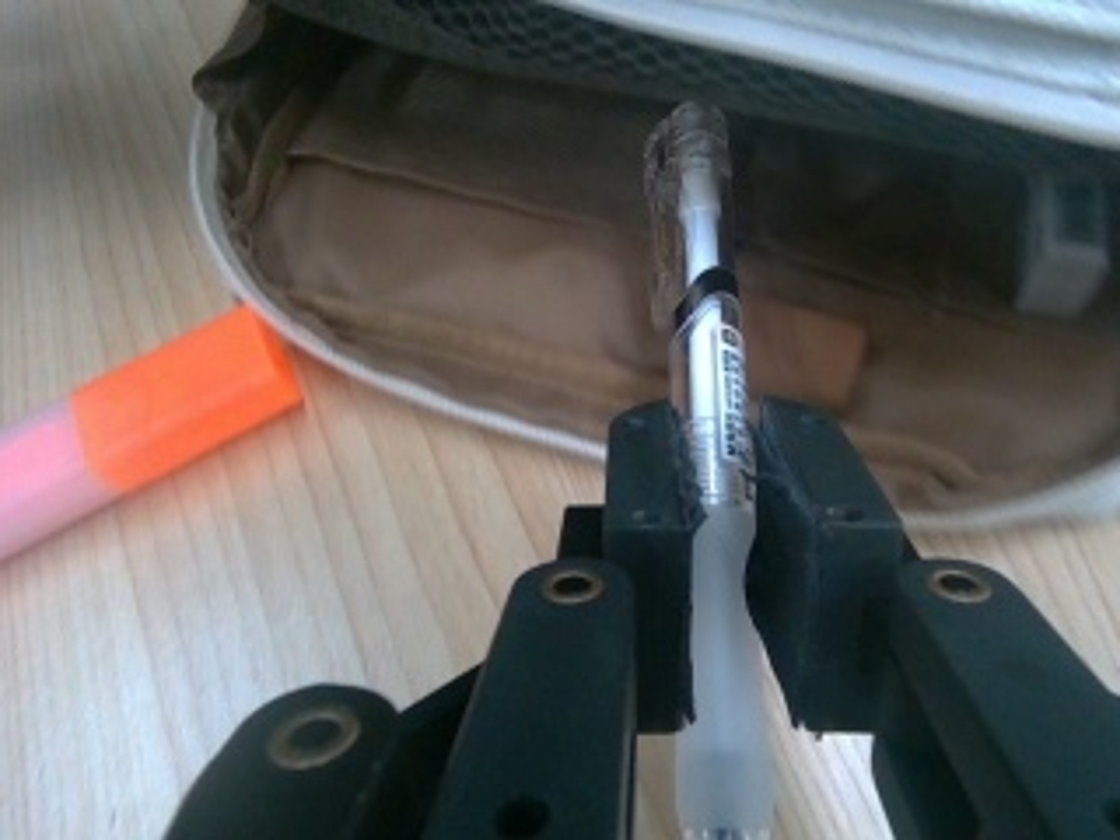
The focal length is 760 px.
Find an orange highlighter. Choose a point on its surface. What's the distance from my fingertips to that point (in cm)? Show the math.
Where the fingertips would meet: at (709, 463), depth ≈ 11.2 cm
Orange highlighter: at (211, 383), depth ≈ 15.1 cm
Ahead = object depth − fingertip depth = 15.1 − 11.2 = 3.9 cm
Right of the fingertips ≈ -9.6 cm
Down from the fingertips ≈ -1.4 cm
Total distance = √(ahead² + right² + down²) = √(3.9² + (-9.6)² + (-1.4)²) = 10.5 cm
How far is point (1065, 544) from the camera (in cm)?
13.7
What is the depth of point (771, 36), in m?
0.100
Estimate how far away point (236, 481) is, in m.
0.158
